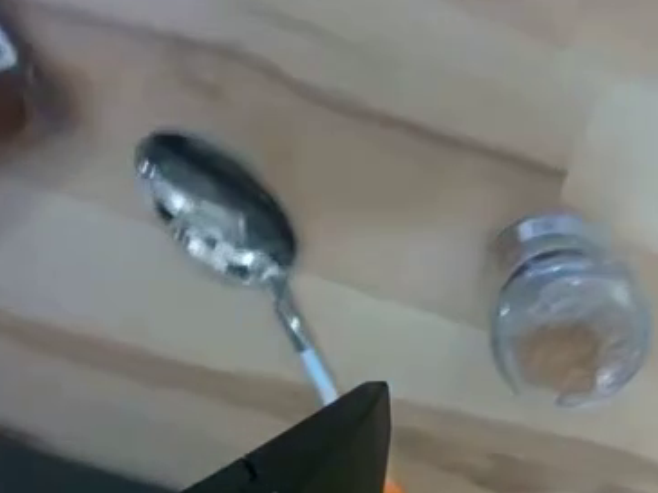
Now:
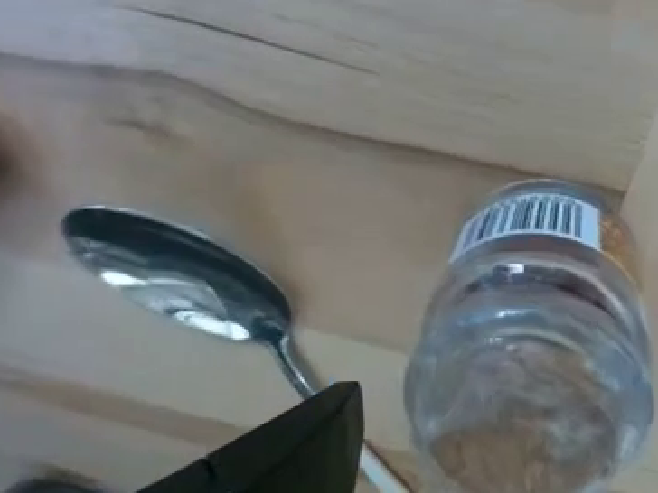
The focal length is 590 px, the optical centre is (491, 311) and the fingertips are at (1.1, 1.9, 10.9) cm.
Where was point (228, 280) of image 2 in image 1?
[259, 214]
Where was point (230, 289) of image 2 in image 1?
[258, 223]
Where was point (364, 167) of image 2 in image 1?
[374, 136]
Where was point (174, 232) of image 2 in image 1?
[230, 163]
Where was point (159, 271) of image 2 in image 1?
[208, 199]
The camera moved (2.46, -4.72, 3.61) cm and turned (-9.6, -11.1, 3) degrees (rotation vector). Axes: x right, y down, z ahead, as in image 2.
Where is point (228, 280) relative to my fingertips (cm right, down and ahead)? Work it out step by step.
In image 1: (259, 214)
Lens distortion: small
Corrected for the turn = (259, 214) rotated by (9.6, 11.1, -3) degrees = (370, 126)
Shift in y = 126 - 280 = -154 px
Pixels from centre = 126 - 311 = -185 px
Depth = (focal length * move down - pixels from centre * move ahead) / shift = (590 * (-4.72) - (-185) * 3.61) / (-154) = (-2784.8 - (-667.85)) / (-154) = -2116.95 / (-154) = 13.7 cm
Right of the camera = (x - centre x) * depth / focal length = (228 - 491) * 13.7 / 590 = -6.1 cm
Down from the camera = (y - centre y) * depth / focal length = (280 - 311) * 13.7 / 590 = -0.7 cm
Offset = (right, down, depth) - fingertips = (-6.1, -0.7, 13.7) - (1.1, 1.9, 10.9) = (-7.2, -2.6, 2.8) cm
Between the fingers? no
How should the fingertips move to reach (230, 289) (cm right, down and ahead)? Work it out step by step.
In image 1: (258, 223)
Lens distortion: small
Corrected for the turn = (258, 223) rotated by (9.6, 11.1, -3) degrees = (370, 136)
Shift in y = 136 - 289 = -153 px
Pixels from centre = 136 - 311 = -175 px
Depth = (focal length * move down - pixels from centre * move ahead) / shift = (590 * (-4.72) - (-175) * 3.61) / (-153) = (-2784.8 - (-631.75)) / (-153) = -2153.05 / (-153) = 14.1 cm
Right of the camera = (x - centre x) * depth / focal length = (230 - 491) * 14.1 / 590 = -6.2 cm
Down from the camera = (y - centre y) * depth / focal length = (289 - 311) * 14.1 / 590 = -0.5 cm
Offset = (right, down, depth) - fingertips = (-6.2, -0.5, 14.1) - (1.1, 1.9, 10.9) = (-7.3, -2.4, 3.2) cm
Between the fingers? no
